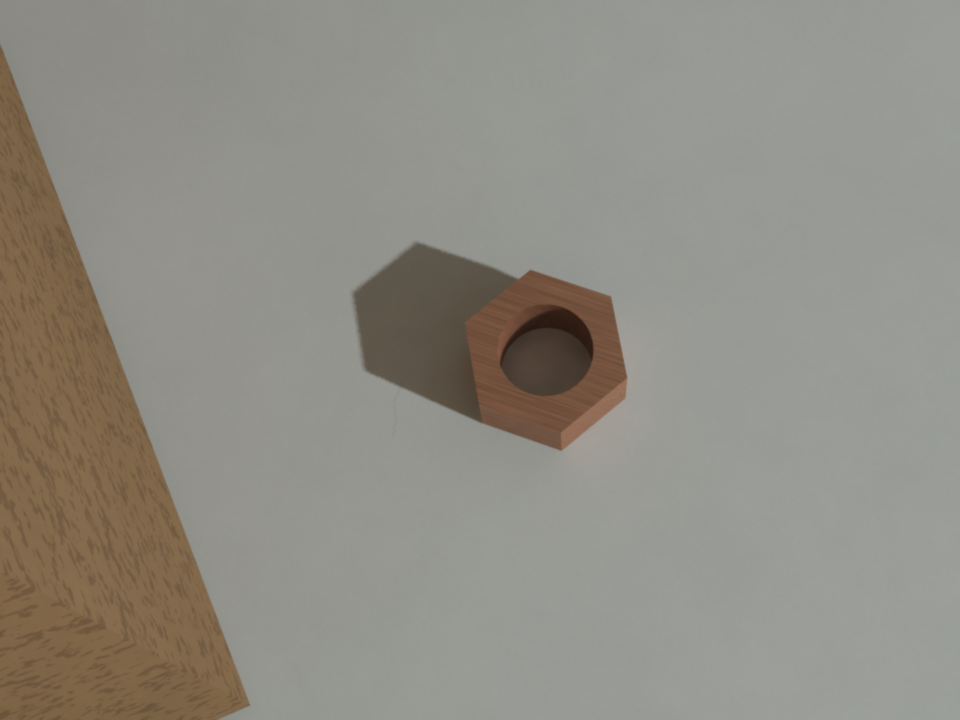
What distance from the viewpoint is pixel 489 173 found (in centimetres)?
41.1

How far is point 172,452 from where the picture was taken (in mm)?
396

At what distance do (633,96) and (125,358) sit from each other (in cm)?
13.2

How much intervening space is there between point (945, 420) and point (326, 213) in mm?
147

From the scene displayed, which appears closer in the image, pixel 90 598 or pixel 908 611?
pixel 90 598

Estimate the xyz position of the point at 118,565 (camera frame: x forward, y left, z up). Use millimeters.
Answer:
(294, 60, -34)

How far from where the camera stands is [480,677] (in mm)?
378

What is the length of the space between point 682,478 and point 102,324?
0.134m

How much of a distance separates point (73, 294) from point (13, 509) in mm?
143

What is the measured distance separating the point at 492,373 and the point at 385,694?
0.072m

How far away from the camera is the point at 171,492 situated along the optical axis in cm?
39.3

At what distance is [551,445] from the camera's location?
1.278 ft

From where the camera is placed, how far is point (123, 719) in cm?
33.5

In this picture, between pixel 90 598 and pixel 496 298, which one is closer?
pixel 90 598

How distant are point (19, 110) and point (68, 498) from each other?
0.161 m

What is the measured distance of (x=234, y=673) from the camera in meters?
0.375

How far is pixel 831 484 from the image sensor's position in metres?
0.386

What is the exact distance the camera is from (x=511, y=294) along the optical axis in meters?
0.384

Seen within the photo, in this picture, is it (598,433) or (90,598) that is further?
(598,433)

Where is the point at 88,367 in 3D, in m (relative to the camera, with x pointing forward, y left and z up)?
(0.352, 0.077, -0.001)

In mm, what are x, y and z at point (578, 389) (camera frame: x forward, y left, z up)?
(377, -21, -6)
